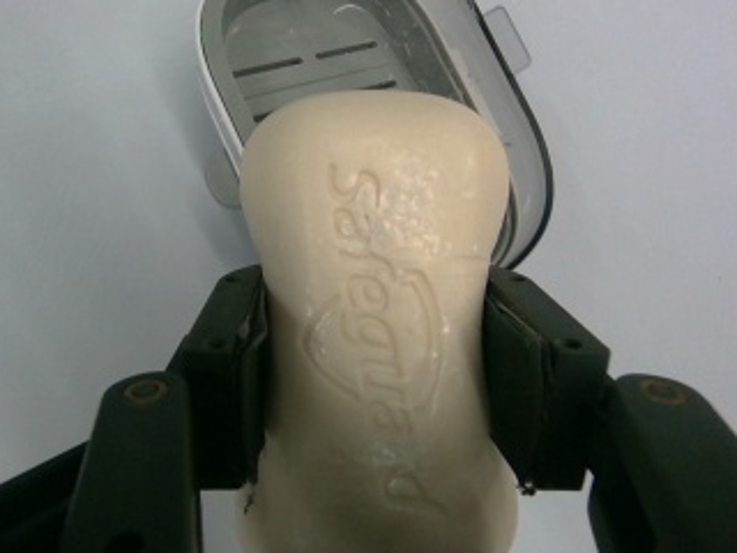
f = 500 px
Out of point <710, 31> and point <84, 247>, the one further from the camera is point <710, 31>.
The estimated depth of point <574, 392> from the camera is 7.1 centimeters.
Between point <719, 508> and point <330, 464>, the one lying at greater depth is point <330, 464>.
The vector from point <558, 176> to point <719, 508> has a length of 18.4 centimeters.
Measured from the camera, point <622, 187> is 22.0 centimeters away.
